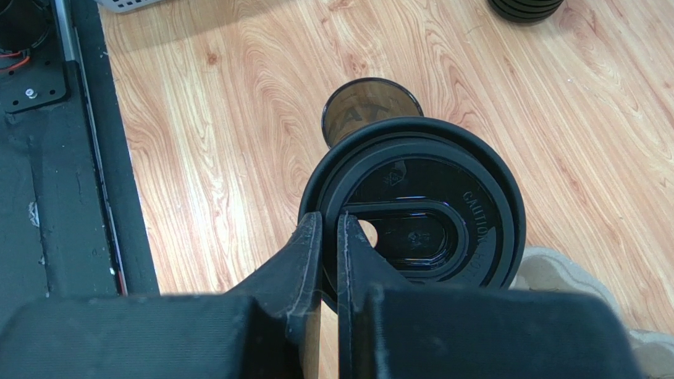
distance camera to the open cup seen at (369, 110): 13 inches
est. distance the open cup seen at (369, 110) to the loose black lid seen at (458, 189): 8 inches
pixel (458, 4) ↔ pixel (490, 294) distance: 21 inches
depth diff pixel (458, 4) - the loose black lid seen at (458, 189): 14 inches
